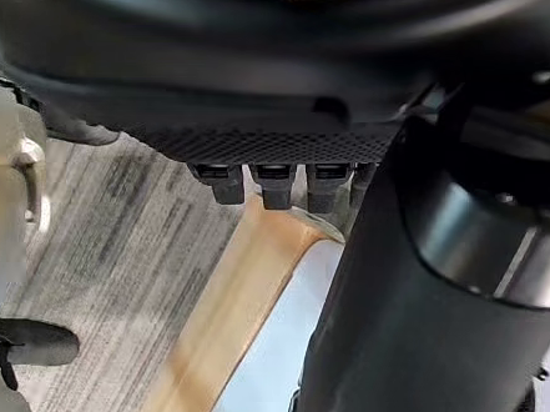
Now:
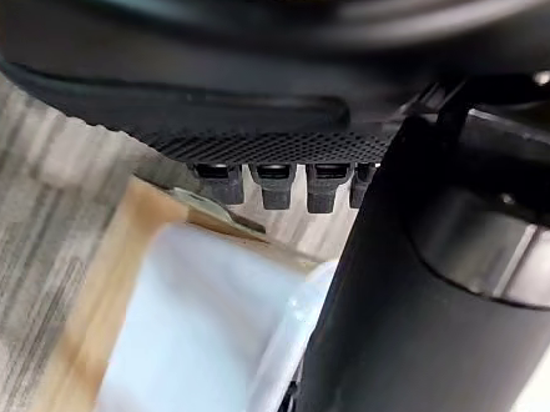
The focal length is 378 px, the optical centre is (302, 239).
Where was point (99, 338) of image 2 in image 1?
[206, 355]
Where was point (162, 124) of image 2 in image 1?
on the gripper
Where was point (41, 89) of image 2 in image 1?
on the gripper
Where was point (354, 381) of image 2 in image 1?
on the gripper
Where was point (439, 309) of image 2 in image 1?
on the gripper
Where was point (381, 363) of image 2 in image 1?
on the gripper
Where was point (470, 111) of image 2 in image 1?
on the gripper
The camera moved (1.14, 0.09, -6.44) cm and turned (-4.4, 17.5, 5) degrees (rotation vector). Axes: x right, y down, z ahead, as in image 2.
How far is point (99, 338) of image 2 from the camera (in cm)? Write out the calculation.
In image 1: (206, 355)
Lens distortion: small
Without the rotation = (206, 355) rotated by (4.4, -17.5, -5) degrees = (83, 351)
Parallax in x = 83 - 99 = -16 px
Pixels from centre = 83 - 302 = -219 px
Depth = (focal length · move right - pixels from centre · move ahead) / parallax = (378 · 1.14 - (-219) · (-6.44)) / (-16) = (430.92 - 1410.36) / (-16) = -979.44 / (-16) = 61.2 cm
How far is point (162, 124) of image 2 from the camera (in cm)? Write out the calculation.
In image 1: it moves with the camera, so can't triangulate
Depth by eye ≈ 6.4 cm
